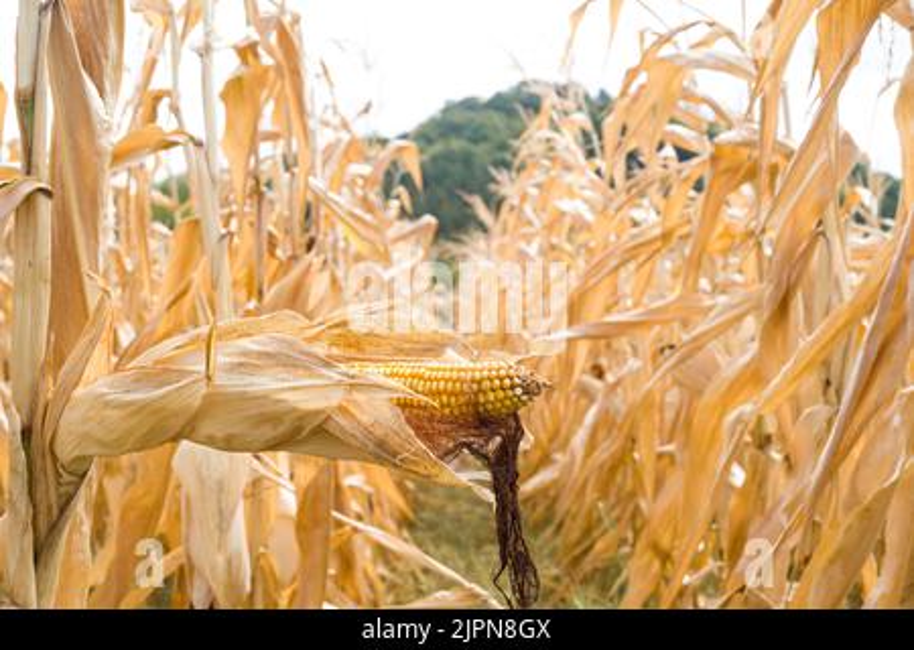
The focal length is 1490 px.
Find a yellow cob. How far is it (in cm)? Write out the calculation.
Location: (462, 386)
Endpoints: (350, 366), (539, 393)
Apparent size = sqrt((539 - 350)^2 + (393 - 366)^2) = 191 px
Physical size: about 14.5 cm
Depth = focal length * physical size / apparent size = 1490 * 14.5 / 191 = 113.1 cm
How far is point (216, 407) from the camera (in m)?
1.177
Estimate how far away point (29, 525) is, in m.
1.181
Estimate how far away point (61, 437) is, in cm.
117.3
